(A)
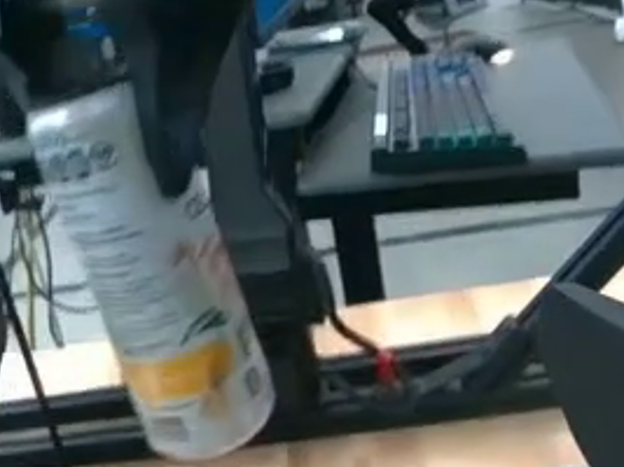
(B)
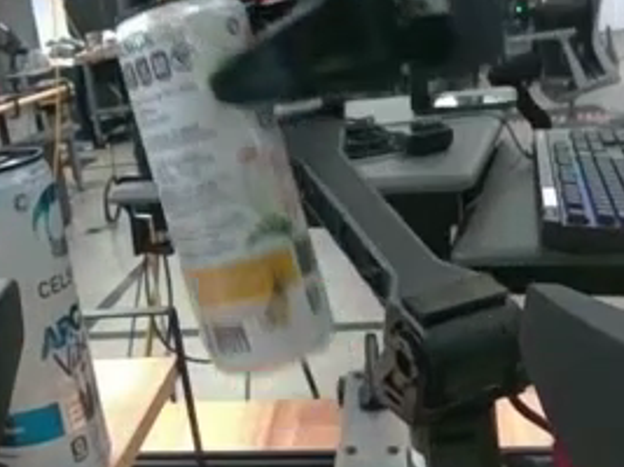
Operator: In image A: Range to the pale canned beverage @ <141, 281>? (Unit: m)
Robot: 0.284 m.
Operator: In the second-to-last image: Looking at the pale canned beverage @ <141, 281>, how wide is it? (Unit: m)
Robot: The pale canned beverage @ <141, 281>: about 0.055 m.
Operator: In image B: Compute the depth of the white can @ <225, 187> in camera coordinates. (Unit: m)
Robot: The camera is 0.303 m from the white can @ <225, 187>.
